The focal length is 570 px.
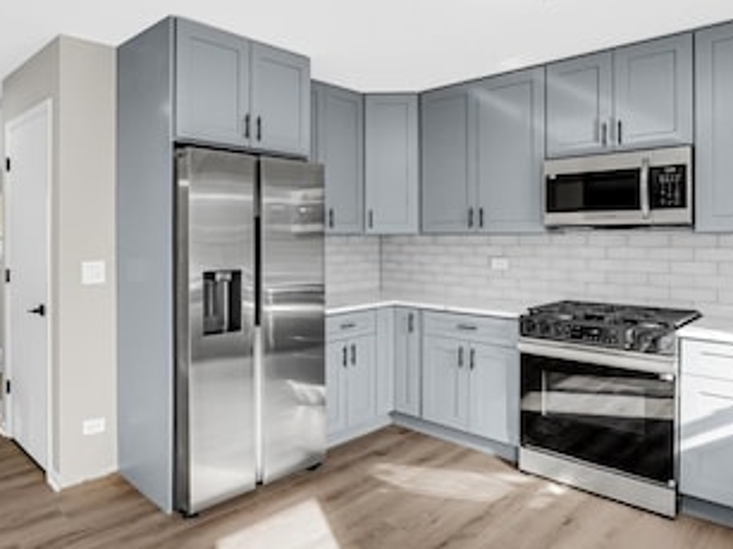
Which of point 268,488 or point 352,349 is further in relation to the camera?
point 352,349

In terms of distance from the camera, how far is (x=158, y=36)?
8.83ft

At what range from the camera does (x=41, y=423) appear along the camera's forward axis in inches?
126

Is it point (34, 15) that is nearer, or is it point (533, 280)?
point (34, 15)

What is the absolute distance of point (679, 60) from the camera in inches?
127

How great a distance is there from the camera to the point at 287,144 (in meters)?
3.29

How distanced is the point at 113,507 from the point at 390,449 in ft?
5.73

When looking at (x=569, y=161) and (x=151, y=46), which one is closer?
(x=151, y=46)

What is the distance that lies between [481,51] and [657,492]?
2.56 metres

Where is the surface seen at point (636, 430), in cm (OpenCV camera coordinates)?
(132, 77, 315)

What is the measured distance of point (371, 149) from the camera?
428cm

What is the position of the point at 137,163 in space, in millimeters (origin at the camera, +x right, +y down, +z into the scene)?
(-1267, -607, 2890)

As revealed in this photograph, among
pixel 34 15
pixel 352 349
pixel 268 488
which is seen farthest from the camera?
pixel 352 349

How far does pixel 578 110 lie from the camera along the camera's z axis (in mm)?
3561

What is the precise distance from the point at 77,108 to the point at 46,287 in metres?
1.03

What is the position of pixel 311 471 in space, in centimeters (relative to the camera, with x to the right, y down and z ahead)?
(-37, 116, 345)

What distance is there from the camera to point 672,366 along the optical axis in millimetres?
3027

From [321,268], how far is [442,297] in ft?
4.70

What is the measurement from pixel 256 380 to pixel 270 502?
635 mm

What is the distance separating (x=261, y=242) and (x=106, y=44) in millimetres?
1456

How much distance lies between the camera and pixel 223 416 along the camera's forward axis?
292cm

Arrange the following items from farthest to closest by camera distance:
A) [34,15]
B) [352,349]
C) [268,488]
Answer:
[352,349]
[268,488]
[34,15]

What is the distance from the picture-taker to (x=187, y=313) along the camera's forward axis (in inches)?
107
